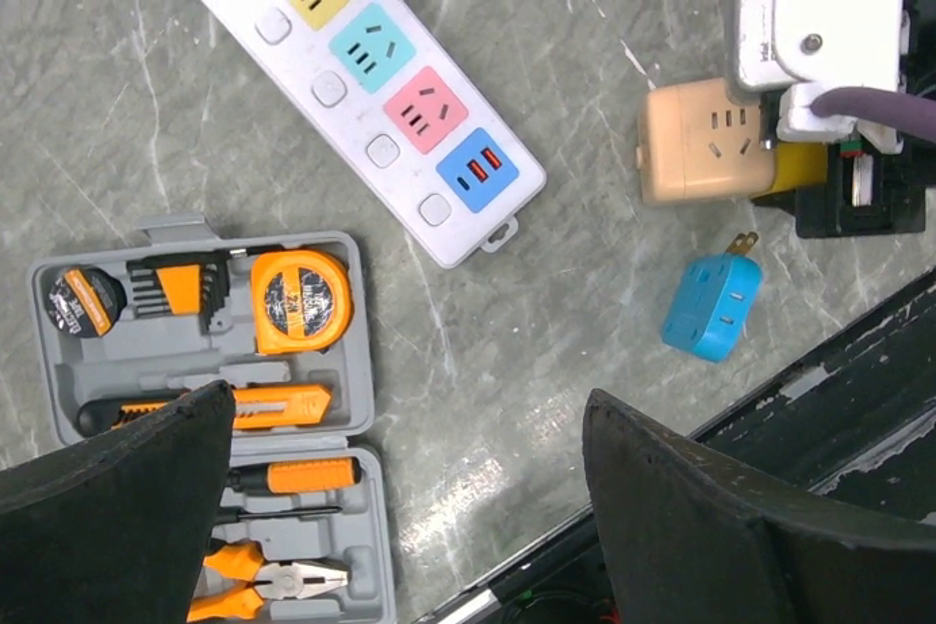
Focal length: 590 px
Q: A curtain drawn across the picture starting from the right side would cover which first, the socket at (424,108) or the beige plug?
A: the beige plug
Q: Which side of the frame, left or right, would you cut away to lose the beige plug while keeping the socket?
A: right
